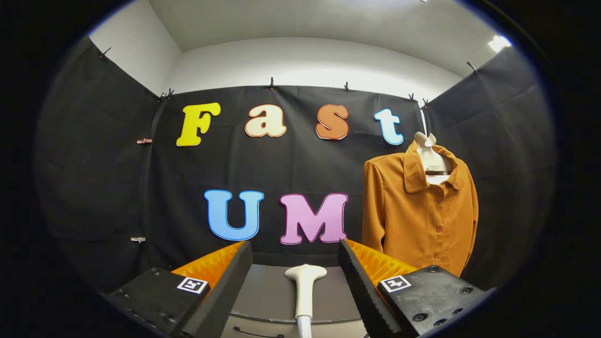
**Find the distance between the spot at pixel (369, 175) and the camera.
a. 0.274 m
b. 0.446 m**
b. 0.446 m

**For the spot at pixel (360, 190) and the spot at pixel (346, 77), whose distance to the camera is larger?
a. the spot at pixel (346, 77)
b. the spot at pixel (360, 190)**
a. the spot at pixel (346, 77)

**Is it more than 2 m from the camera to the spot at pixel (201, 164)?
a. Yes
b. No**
b. No

